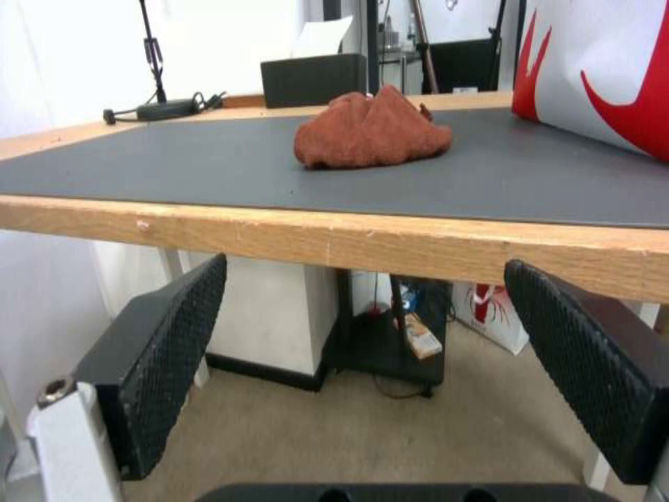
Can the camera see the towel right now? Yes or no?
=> Yes.
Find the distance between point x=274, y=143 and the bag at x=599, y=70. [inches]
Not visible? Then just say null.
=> 14.6 inches.
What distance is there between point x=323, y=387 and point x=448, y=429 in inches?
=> 16.9 inches.
